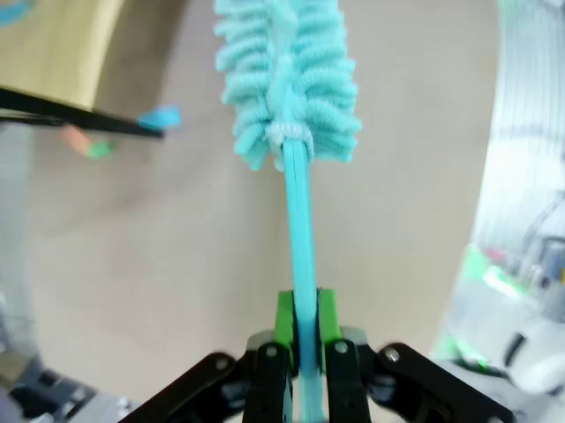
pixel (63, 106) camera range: 14.4 centimetres.
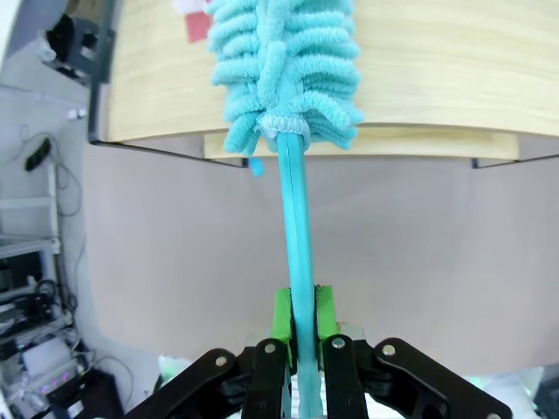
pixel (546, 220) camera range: 44.8 centimetres.
